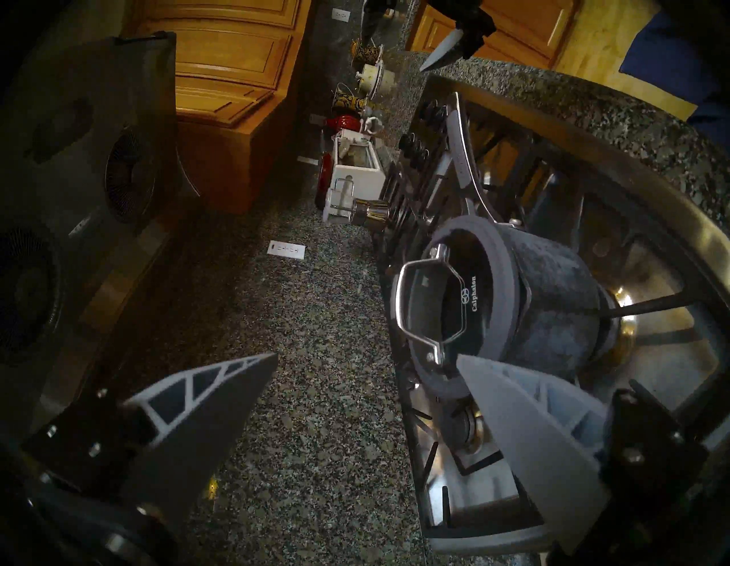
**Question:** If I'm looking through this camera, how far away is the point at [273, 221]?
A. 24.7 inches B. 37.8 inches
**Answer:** B.

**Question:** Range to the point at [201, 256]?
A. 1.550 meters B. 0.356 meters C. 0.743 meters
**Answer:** C.

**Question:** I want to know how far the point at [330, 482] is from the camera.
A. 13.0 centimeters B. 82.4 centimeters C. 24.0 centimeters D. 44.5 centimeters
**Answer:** D.

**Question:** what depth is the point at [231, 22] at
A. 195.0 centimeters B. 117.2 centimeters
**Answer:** B.

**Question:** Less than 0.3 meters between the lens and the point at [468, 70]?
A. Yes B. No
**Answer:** B.

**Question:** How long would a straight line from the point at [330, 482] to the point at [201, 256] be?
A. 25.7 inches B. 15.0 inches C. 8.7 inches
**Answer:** A.

